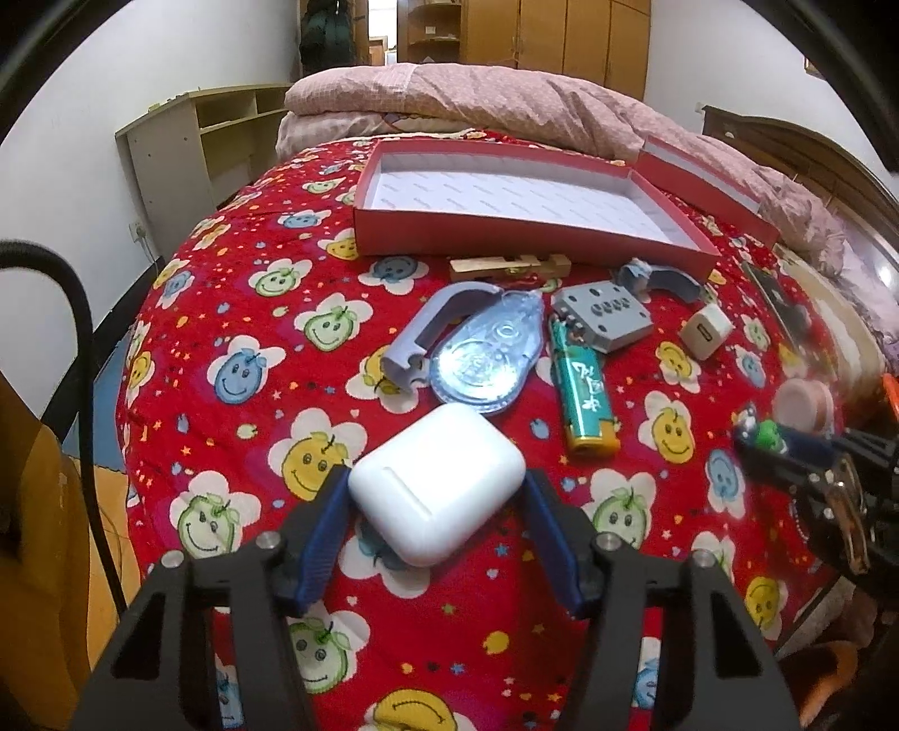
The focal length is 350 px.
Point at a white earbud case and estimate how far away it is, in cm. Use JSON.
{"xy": [436, 484], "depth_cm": 10.1}
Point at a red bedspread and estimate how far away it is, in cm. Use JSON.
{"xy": [236, 315], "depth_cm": 16.7}
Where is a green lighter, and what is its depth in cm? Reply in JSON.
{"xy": [585, 394], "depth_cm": 13.7}
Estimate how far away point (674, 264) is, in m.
0.196
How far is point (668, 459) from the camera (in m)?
0.127
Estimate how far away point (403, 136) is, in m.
0.495
